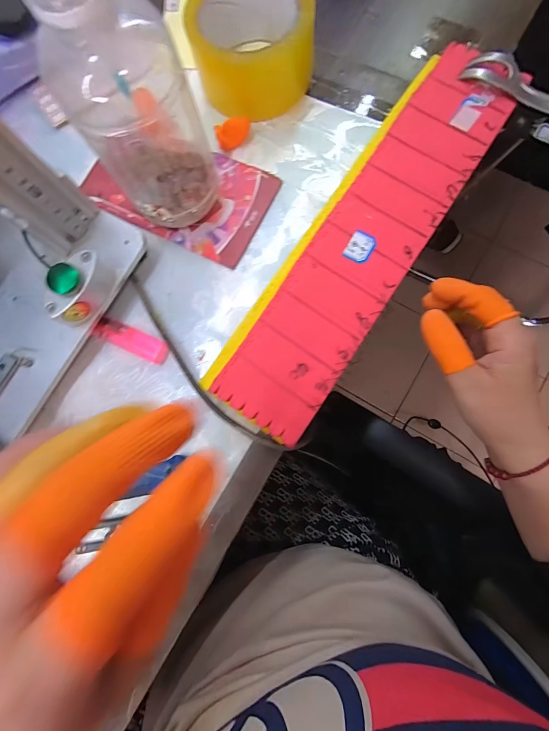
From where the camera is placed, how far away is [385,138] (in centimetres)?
25.5

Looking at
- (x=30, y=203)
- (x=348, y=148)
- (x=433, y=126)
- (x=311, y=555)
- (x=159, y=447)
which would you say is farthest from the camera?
(x=311, y=555)

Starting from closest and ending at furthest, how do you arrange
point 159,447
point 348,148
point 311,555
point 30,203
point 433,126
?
point 159,447, point 30,203, point 433,126, point 348,148, point 311,555

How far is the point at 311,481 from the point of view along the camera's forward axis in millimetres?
399

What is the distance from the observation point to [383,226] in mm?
242

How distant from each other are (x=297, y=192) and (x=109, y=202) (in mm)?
172

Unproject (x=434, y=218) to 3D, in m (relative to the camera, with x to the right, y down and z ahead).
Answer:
(0.120, -0.111, 0.239)

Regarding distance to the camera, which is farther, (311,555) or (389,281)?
(311,555)

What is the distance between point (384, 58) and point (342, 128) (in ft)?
0.284

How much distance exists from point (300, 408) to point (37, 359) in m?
0.211

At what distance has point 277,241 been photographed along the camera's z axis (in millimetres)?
275

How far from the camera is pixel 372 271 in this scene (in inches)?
9.31

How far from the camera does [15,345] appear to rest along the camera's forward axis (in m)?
0.257

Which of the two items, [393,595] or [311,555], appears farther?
[311,555]

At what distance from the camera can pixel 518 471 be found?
0.699 ft

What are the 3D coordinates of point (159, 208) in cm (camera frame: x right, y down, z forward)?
(-8.8, -12.1, 24.5)

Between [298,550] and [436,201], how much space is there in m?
0.338

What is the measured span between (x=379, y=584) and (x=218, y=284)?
0.972ft

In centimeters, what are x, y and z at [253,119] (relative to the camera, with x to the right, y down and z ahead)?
(-1.9, -22.6, 29.3)

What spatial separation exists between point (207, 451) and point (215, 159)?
10.18 inches

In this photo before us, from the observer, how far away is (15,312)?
26.1cm

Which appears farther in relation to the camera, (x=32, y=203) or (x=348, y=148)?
(x=348, y=148)

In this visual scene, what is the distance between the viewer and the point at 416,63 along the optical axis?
29.1cm
